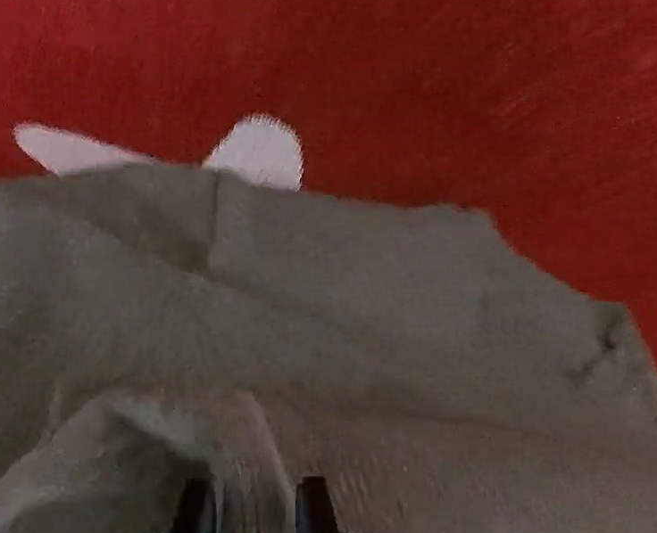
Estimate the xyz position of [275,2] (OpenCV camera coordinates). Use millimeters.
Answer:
(-12, -72, 138)

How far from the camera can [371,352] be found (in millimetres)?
194

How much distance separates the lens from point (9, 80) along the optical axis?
15.1cm

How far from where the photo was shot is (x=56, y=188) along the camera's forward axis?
17.5cm

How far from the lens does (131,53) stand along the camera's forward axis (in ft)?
0.490

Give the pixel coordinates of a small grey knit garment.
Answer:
(253,316)

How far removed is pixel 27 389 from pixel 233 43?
0.389 ft

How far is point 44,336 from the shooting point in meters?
0.152

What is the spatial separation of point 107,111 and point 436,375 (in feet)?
0.486

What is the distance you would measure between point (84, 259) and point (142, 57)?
6.7 centimetres

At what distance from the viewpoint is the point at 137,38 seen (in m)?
0.145

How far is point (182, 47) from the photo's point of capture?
150mm

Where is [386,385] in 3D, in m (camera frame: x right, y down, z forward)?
(0.021, 0.041, 0.190)

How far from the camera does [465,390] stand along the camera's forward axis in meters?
0.204
